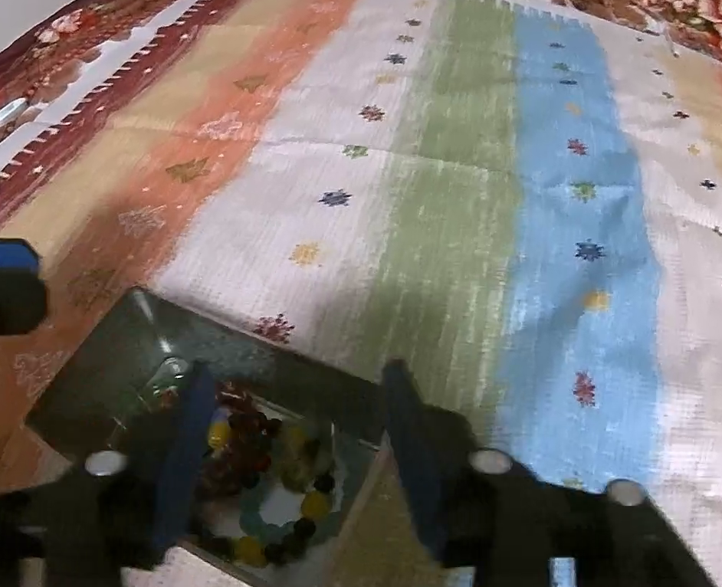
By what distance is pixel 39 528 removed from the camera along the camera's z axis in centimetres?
5.8

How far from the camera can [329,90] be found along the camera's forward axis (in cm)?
43.3

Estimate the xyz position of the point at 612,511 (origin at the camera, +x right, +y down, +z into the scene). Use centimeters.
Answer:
(4.5, 3.8, 6.7)

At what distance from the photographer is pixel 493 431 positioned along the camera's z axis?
237 millimetres

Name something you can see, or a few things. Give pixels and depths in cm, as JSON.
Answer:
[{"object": "beaded jewelry", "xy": [277, 485], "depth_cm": 21.2}, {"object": "striped cloth", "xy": [568, 224], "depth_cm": 32.8}, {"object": "metal tin", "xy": [116, 370], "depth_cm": 21.5}]

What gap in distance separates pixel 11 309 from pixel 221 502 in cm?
15.0

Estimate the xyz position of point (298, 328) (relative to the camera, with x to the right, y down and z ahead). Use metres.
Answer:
(-0.037, 0.021, 0.278)

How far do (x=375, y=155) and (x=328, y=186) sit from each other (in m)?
0.05

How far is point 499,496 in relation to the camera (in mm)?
73

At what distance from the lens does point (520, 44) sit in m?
0.50

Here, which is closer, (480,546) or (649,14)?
(480,546)

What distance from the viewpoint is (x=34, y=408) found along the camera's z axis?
16.6 centimetres

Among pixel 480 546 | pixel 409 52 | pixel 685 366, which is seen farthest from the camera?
pixel 409 52

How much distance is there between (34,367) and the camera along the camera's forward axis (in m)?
0.24

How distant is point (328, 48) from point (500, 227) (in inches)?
12.39

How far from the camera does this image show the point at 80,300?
0.28m

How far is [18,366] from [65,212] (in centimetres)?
15.3

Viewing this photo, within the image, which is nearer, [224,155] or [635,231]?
[635,231]
